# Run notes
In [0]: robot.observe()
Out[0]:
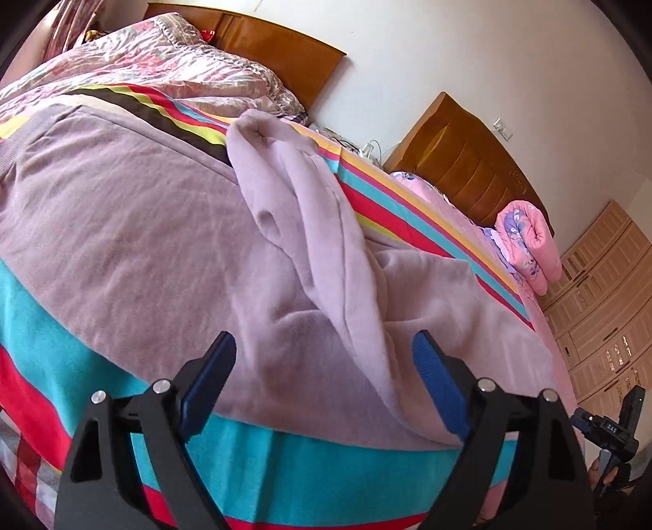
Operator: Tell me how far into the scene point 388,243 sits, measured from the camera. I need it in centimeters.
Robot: 29.2 cm.
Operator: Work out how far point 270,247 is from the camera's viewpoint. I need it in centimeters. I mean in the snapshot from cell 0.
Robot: 19.3 cm.
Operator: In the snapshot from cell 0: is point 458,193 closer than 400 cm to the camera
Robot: Yes.
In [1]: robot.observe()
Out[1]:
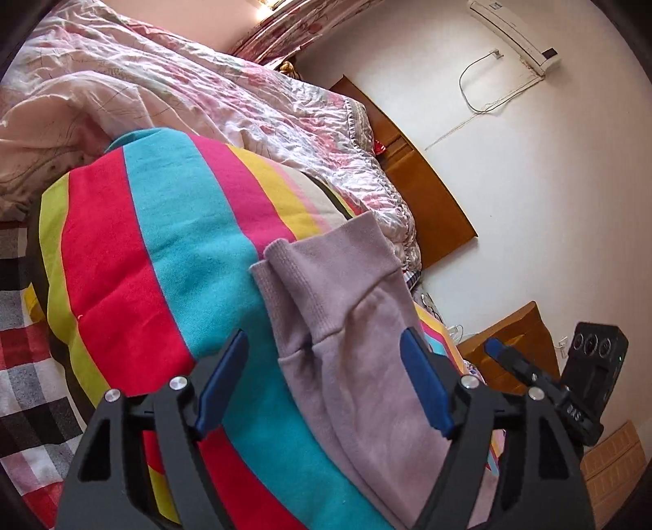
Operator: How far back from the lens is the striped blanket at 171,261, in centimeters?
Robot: 12.1 cm.
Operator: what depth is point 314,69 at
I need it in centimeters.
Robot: 162.3 cm.
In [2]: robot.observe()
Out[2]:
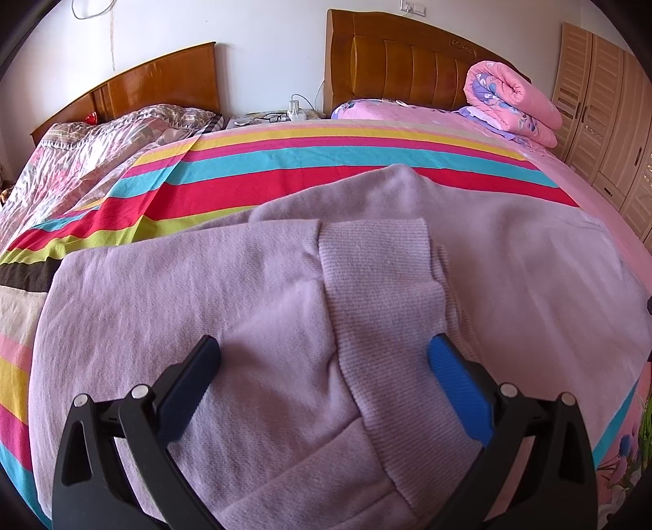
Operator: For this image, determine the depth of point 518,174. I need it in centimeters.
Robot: 33.4 cm.
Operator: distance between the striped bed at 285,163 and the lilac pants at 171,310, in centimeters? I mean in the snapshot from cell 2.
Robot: 21.5 cm.
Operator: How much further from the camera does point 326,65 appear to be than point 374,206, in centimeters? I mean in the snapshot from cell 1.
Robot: 37.9 cm.
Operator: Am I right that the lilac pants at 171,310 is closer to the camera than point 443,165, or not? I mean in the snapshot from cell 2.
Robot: Yes.
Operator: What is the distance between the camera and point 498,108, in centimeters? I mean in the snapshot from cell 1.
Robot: 114.2 cm.
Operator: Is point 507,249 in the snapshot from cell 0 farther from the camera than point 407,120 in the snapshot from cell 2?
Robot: Yes.
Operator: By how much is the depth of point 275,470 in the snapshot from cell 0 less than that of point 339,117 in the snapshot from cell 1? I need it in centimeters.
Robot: 119.2 cm.
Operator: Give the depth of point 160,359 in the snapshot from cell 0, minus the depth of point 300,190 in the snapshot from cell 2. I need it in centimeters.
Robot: -12.9 cm.
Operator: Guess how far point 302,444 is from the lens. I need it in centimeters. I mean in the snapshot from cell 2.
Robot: 8.2 cm.
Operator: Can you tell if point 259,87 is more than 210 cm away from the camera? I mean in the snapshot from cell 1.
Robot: No.
